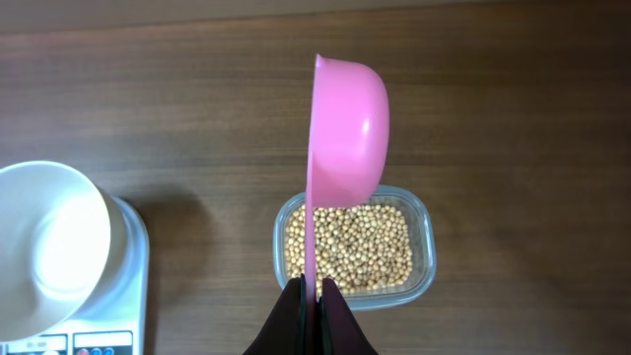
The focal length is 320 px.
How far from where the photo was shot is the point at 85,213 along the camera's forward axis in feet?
1.174

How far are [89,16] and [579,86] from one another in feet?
2.317

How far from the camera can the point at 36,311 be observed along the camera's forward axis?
1.083ft

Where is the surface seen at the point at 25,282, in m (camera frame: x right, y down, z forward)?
(-0.313, 0.115, 0.345)

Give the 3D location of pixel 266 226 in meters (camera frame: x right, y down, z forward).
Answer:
(-0.057, 0.062, 0.398)

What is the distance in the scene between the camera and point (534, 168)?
1.348 ft

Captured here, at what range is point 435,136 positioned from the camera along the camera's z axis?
425 mm

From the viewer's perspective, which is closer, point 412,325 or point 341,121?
point 341,121

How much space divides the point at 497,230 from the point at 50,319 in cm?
49.9

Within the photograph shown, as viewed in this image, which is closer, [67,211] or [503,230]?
[67,211]

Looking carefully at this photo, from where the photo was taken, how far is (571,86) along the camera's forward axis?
17.36 inches

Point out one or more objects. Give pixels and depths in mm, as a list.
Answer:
- beans (355, 242): 347 mm
- scale (133, 287): 360 mm
- empty scoop (345, 118): 116 mm

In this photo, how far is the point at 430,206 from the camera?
1.313 feet

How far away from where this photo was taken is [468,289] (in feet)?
1.226

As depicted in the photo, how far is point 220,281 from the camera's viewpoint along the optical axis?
1.254ft

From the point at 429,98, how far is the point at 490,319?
28.7 cm

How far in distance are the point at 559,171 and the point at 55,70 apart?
71.4cm

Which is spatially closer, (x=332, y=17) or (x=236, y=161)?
(x=236, y=161)
